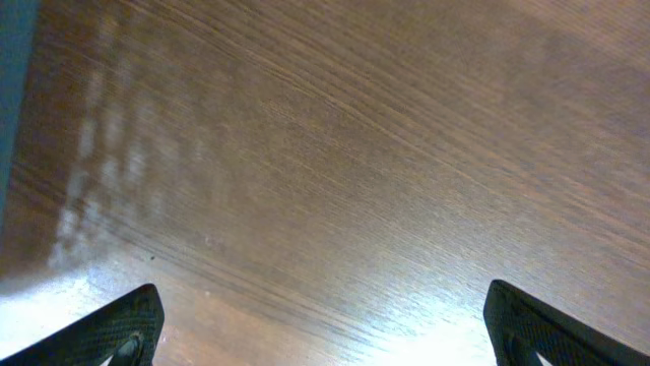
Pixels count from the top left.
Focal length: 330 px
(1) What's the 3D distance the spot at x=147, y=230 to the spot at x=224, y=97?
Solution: ~5 inches
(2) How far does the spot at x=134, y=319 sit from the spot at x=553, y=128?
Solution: ~10 inches
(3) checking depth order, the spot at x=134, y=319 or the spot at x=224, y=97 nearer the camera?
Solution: the spot at x=134, y=319
